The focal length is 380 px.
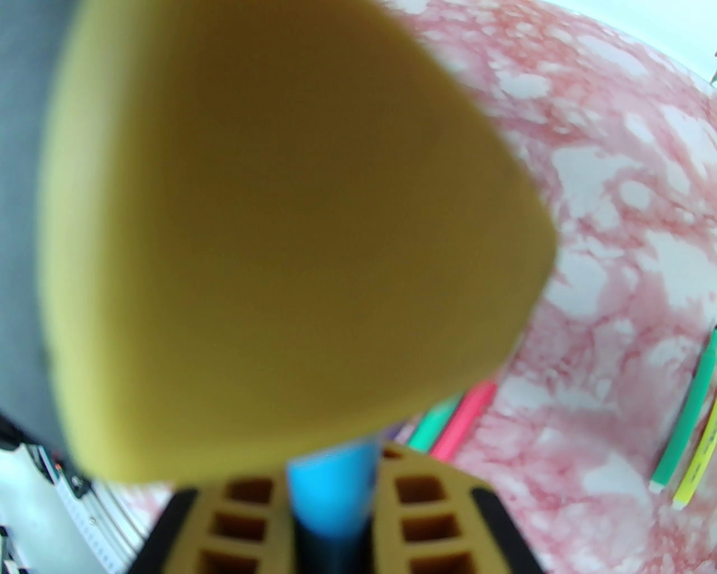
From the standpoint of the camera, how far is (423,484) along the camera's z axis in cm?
7.0

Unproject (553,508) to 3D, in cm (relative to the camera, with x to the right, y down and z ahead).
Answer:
(13.4, 14.6, 16.0)

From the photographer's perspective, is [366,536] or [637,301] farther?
[637,301]

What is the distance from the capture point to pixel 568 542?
0.475 ft

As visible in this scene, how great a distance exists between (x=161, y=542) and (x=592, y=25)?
0.50 metres

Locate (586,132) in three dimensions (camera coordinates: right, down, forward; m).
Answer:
(0.201, -0.111, 0.230)

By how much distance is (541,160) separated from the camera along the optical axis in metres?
0.24

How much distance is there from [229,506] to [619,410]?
229 millimetres

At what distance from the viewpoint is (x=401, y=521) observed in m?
0.06

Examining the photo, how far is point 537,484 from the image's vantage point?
17.1 cm

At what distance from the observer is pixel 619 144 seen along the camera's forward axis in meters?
0.22

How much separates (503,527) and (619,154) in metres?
0.29

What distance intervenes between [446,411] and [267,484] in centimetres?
15.5

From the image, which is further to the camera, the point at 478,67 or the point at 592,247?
the point at 478,67

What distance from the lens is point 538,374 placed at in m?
0.20

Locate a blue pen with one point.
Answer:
[330, 499]

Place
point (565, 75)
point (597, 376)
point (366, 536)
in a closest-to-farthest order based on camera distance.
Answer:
1. point (366, 536)
2. point (597, 376)
3. point (565, 75)

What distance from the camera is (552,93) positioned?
0.823 ft
